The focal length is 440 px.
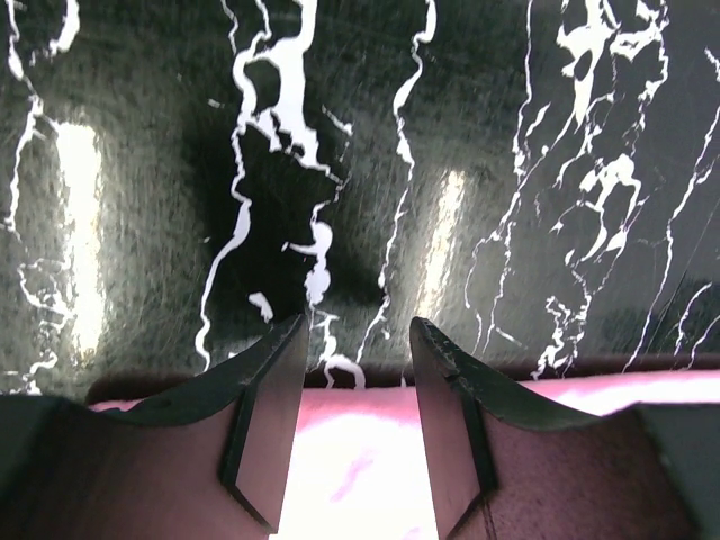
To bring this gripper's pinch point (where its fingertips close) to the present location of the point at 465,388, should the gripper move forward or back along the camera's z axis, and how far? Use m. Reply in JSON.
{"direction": "back", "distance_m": 0.061}

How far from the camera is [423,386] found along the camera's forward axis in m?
0.133

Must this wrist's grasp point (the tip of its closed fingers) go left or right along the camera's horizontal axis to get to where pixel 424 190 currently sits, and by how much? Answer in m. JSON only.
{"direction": "right", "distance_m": 0.023}

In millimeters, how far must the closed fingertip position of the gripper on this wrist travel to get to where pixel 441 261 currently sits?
40

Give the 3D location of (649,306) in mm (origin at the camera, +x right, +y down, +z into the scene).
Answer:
(135, 15, 204)

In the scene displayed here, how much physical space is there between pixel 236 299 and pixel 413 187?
68 mm

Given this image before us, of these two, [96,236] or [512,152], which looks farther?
[512,152]

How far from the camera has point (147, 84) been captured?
11.2cm

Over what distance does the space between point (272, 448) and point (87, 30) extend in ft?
0.363

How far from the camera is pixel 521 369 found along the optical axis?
0.194 meters

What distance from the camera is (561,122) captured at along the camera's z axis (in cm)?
15.3

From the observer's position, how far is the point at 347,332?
15.9 centimetres

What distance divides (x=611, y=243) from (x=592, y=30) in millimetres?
83

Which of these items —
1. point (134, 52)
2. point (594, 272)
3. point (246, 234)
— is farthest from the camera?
point (594, 272)

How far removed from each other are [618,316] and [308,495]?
6.20 inches

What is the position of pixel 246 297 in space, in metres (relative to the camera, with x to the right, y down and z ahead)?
(-0.037, 0.008, 0.142)

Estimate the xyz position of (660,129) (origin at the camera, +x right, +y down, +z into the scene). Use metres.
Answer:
(0.115, -0.056, 0.167)

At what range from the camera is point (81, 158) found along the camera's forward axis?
11.4 centimetres

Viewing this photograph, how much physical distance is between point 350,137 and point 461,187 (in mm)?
43

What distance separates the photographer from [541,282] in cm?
17.8

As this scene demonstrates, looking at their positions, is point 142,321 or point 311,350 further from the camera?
point 311,350

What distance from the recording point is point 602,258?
183mm

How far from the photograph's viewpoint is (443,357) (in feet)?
0.355

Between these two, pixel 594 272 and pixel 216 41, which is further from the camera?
pixel 594 272

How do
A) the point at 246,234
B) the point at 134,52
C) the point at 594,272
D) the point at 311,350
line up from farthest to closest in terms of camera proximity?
the point at 594,272 > the point at 311,350 > the point at 246,234 > the point at 134,52

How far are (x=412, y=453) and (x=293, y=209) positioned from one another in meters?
0.115

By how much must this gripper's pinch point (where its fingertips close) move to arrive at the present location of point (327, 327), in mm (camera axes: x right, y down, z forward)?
(-10, 0, 7)
